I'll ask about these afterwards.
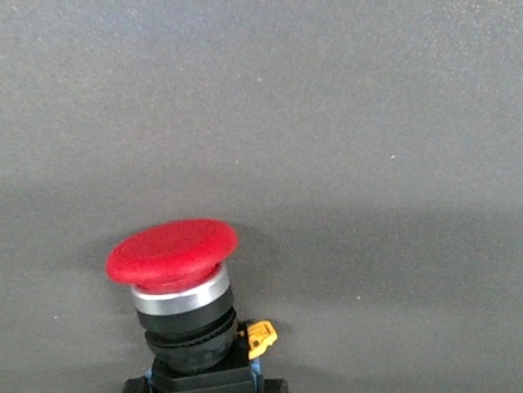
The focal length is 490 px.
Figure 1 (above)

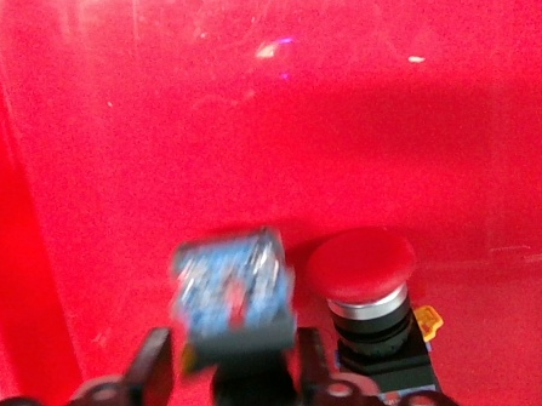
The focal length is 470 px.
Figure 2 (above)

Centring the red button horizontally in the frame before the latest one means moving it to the right.
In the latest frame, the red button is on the right.
